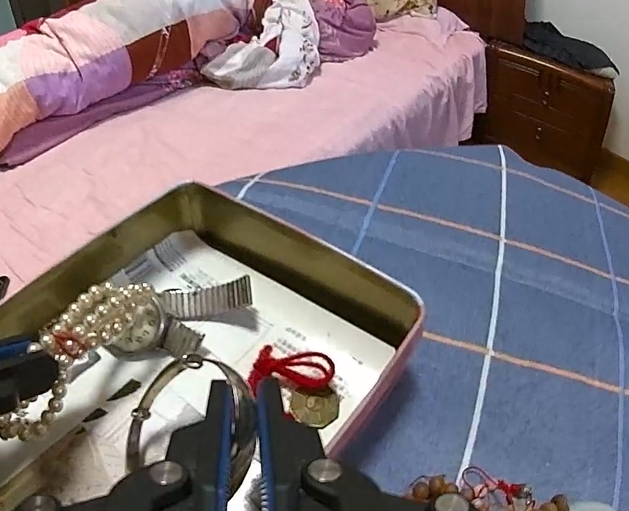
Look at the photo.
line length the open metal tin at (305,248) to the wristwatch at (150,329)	85 mm.
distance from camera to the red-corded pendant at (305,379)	179 mm.
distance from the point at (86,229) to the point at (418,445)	515 mm.
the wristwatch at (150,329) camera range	185 mm.
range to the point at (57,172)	640 mm.
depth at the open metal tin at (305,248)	204 mm.
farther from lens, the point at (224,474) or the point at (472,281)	The point at (472,281).
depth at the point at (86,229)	511 mm.
